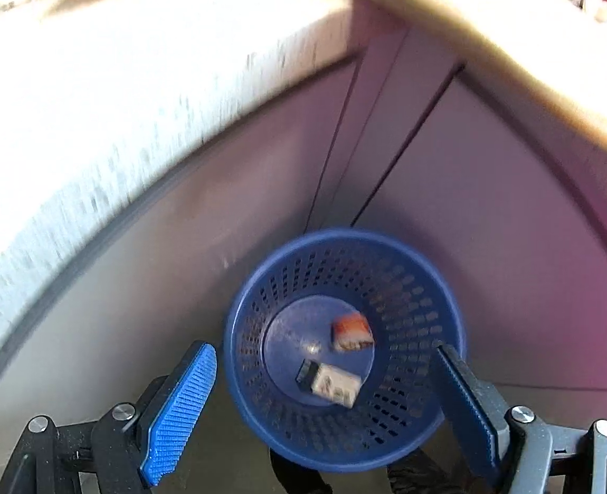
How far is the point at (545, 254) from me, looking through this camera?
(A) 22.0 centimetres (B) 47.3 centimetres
(A)
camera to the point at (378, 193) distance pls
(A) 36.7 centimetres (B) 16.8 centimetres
(A)
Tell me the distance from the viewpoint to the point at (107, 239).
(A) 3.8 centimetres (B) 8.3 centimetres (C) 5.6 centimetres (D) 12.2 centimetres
(D)
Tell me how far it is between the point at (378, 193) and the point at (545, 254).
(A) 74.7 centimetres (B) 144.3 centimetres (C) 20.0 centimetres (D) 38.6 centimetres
(C)
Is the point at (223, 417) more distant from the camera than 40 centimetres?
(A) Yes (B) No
(A)
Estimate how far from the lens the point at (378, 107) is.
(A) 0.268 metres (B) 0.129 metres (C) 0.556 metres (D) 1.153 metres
(A)
